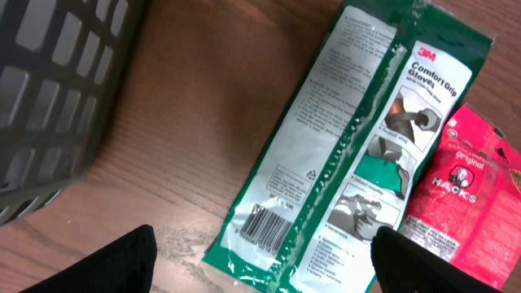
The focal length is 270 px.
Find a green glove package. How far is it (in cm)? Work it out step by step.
Position in the image: (399, 61)
Endpoints: (284, 114), (413, 184)
Size in the image = sqrt((413 - 284)^2 + (184 - 114)^2) = 147 px
True size ≈ 12.7 cm
Depth = focal length * true size / size in the image = 270 * 12.7 / 147 = 23.3 cm
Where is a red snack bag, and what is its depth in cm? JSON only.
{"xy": [461, 223], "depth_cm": 21.3}
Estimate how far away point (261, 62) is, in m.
0.242
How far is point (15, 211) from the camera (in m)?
0.152
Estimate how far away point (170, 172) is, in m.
0.235
